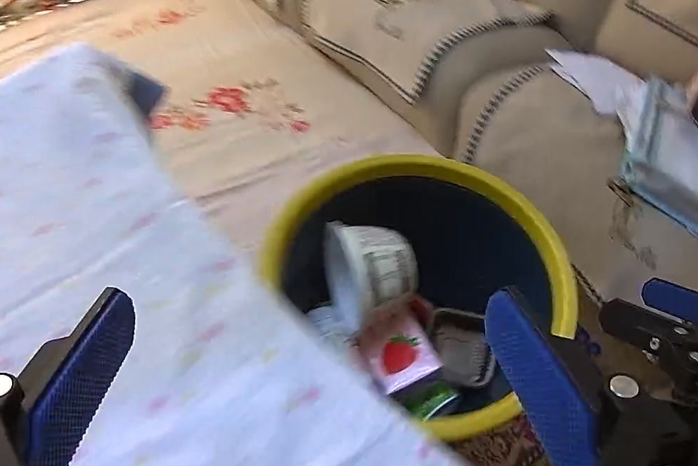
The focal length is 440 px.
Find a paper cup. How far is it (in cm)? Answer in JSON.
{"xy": [369, 263], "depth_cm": 29.1}
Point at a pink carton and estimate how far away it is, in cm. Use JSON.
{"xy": [397, 352], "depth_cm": 31.2}
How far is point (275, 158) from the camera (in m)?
1.050
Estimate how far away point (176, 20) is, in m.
1.660
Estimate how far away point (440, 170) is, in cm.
34.7
